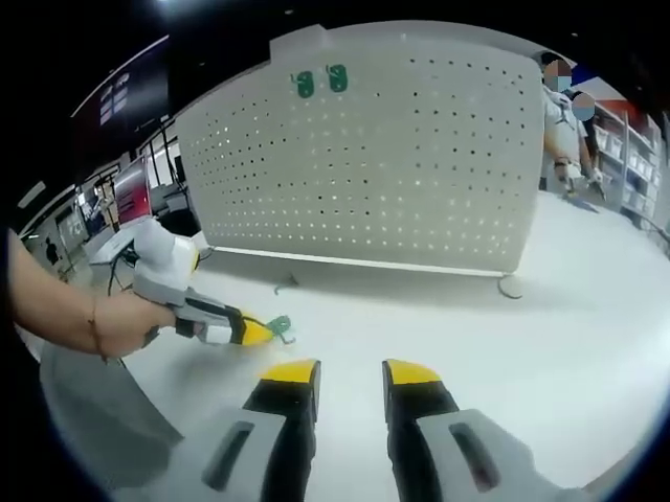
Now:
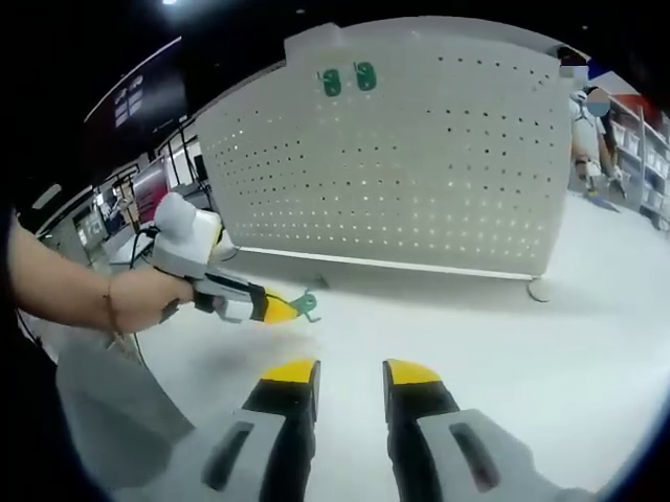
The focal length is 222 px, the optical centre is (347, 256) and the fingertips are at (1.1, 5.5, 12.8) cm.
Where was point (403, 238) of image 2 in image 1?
[372, 237]
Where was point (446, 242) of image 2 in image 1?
[414, 240]
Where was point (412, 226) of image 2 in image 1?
[381, 225]
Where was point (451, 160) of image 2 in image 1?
[421, 159]
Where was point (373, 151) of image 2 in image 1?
[343, 151]
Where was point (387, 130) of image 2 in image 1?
[359, 130]
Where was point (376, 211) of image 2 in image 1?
[345, 210]
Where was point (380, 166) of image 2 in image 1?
[350, 166]
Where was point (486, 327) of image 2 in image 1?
[455, 323]
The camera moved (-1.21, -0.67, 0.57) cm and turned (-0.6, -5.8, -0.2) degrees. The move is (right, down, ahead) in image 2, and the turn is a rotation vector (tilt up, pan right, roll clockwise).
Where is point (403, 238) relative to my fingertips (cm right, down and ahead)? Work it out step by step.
Same point in image 1: (372, 237)
Lens distortion: small
Corrected for the turn = (372, 237) rotated by (0.6, 5.8, 0.2) degrees = (395, 234)
Parallax in x = 395 - 403 = -8 px, too small to triangulate
Depth ≈ 35.2 cm
Right of the camera = (x - centre x) × depth / focal length = (403 - 347) × 35.2 / 222 = 8.9 cm
Down from the camera = (y - centre y) × depth / focal length = (238 - 256) × 35.2 / 222 = -2.9 cm
From the fingertips = (right, down, depth) - fingertips = (8.9, -2.9, 35.2) - (1.1, 5.5, 12.8) = (7.8, -8.4, 22.4) cm
Between the fingers? no
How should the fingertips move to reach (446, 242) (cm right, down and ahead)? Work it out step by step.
Same point in image 1: (414, 240)
Lens distortion: small
Corrected for the turn = (414, 240) rotated by (0.6, 5.8, 0.2) degrees = (440, 237)
Parallax in x = 440 - 446 = -6 px, too small to triangulate
Depth ≈ 32.4 cm
Right of the camera ≈ 15.5 cm
Down from the camera ≈ -2.2 cm
From the fingertips = (right, down, depth) - fingertips = (15.5, -2.2, 32.4) - (1.1, 5.5, 12.8) = (14.4, -7.7, 19.6) cm
Between the fingers? no
